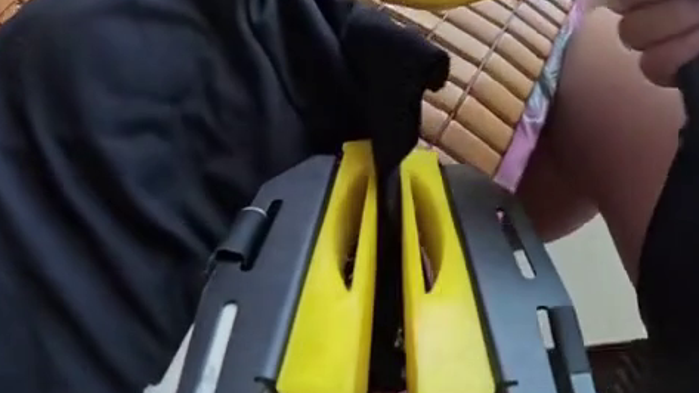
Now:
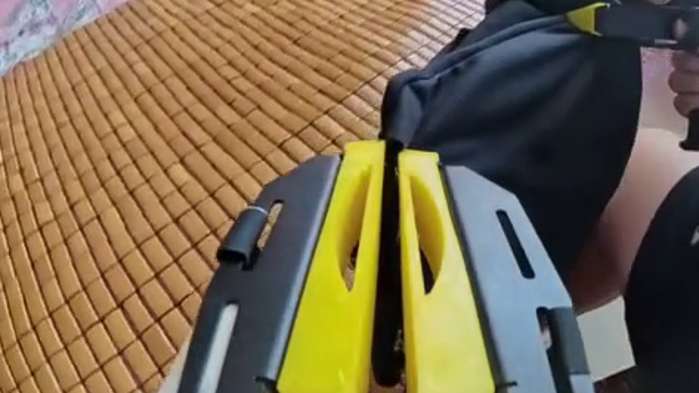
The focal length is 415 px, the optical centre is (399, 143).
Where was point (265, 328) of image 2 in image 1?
on the gripper
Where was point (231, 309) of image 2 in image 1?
on the gripper
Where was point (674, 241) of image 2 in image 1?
out of view
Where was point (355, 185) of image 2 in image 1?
moved
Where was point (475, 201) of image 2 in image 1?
moved
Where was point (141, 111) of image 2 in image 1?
out of view
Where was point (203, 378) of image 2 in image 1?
on the gripper
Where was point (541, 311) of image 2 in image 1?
on the gripper
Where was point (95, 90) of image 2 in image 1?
out of view
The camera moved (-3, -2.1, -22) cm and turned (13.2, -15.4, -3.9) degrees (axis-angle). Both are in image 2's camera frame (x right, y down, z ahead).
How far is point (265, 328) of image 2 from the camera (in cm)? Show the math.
In image 1: it moves with the camera, so can't triangulate
Depth by eye ~ 6.9 cm
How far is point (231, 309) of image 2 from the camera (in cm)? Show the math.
In image 1: it moves with the camera, so can't triangulate
Depth by eye ~ 7.2 cm
